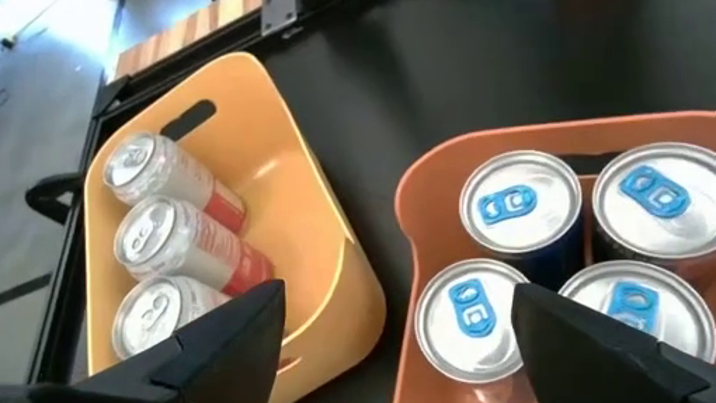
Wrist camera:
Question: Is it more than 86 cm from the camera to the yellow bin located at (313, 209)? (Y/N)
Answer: N.

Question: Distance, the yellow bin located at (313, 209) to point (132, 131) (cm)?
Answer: Around 17.9 cm.

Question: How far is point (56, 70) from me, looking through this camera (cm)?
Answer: It's about 311.1 cm away.

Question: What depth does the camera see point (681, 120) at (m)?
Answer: I'd say 0.206 m.

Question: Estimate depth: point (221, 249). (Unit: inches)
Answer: Around 13.2 in.

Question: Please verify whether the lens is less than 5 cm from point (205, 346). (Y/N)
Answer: N.

